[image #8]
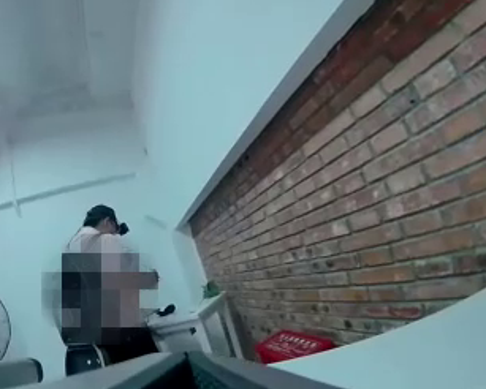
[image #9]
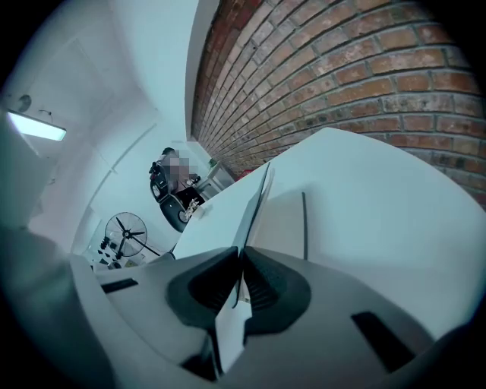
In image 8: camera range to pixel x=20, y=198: 1.7 m.
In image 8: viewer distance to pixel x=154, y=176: 2.4 m.
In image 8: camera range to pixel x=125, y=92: 2.5 m.
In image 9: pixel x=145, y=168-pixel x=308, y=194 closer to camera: Pixel x=308, y=194.
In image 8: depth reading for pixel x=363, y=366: 0.3 m.
